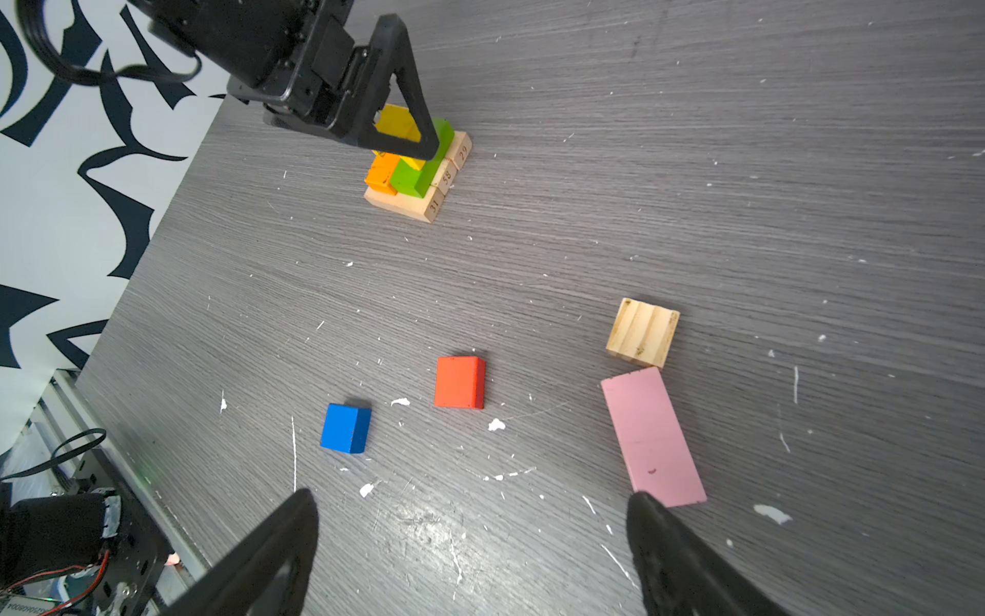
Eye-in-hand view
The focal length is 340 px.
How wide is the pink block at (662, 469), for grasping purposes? That'd be about 0.03 meters.
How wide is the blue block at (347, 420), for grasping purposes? That'd be about 0.03 meters.
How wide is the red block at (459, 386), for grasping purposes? That'd be about 0.03 meters.
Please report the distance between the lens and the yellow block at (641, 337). The depth is 0.18 meters.
